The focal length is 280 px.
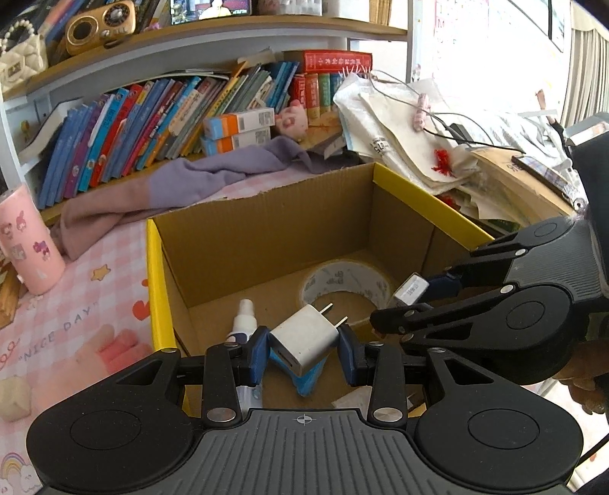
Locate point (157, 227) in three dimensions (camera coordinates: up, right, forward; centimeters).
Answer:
(3.0, -12.7, 21.9)

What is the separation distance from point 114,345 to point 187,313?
0.088 meters

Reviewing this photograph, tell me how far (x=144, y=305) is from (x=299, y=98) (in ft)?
1.797

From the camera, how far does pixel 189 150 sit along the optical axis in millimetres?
545

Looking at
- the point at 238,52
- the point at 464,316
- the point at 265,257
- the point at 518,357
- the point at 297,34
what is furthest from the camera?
the point at 238,52

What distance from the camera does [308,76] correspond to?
23.11 inches

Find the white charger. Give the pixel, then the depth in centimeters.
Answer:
[305,340], 13.2 centimeters

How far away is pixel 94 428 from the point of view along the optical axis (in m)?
0.045

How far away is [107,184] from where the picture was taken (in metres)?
0.483

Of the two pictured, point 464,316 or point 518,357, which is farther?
point 464,316

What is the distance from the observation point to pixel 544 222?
0.141 metres

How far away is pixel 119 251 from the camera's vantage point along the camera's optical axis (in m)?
0.368

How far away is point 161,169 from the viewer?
1.396 feet

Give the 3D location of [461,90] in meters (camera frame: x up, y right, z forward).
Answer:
(0.849, 0.767, 1.054)

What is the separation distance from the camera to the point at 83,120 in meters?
0.385

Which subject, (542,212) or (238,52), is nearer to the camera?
(542,212)

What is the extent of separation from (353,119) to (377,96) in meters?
0.111

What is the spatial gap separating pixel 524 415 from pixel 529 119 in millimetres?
2129
